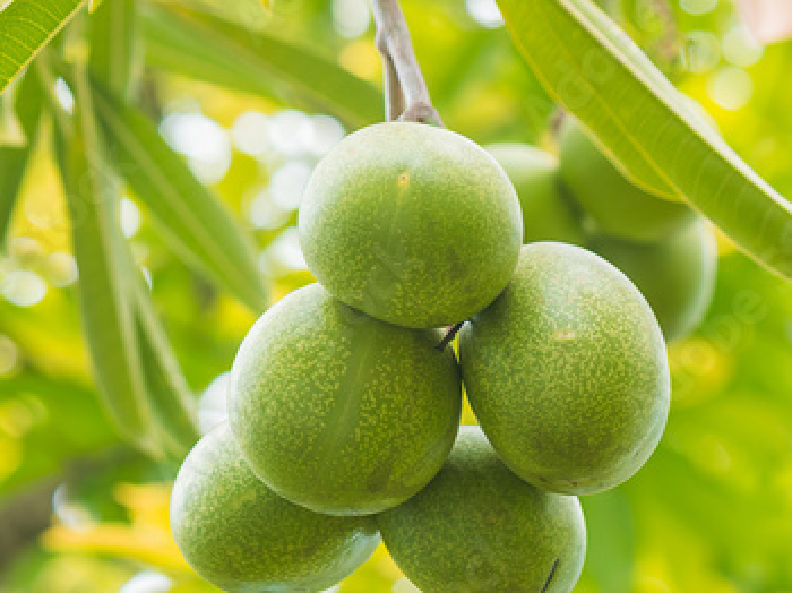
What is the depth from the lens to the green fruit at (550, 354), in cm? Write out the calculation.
Edge pixels: (563, 243), (563, 494)
True size across the line of sight: about 6.6 cm
Size in the image = 494 - 243 = 251 px
Focal length: about 3030 px
Distance = focal length * true size / size in the image = 3030 * 6.6 / 251 = 79.7 cm
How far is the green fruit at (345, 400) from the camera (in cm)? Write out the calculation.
Edge pixels: (228, 399), (462, 399)
True size across the line of sight: about 6.1 cm
Size in the image = 462 - 228 = 234 px
Distance = focal length * true size / size in the image = 3030 * 6.1 / 234 = 79.0 cm
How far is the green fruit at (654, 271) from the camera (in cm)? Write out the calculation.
Edge pixels: (595, 236), (680, 339)
True size across the line of sight: about 4.2 cm
Size in the image = sqrt((680 - 595)^2 + (339 - 236)^2) = 134 px
Distance = focal length * true size / size in the image = 3030 * 4.2 / 134 = 95.0 cm
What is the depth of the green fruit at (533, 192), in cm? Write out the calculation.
Edge pixels: (486, 145), (579, 243)
True size across the line of sight: about 4.2 cm
Size in the image = sqrt((579 - 486)^2 + (243 - 145)^2) = 135 px
Distance = focal length * true size / size in the image = 3030 * 4.2 / 135 = 94.3 cm
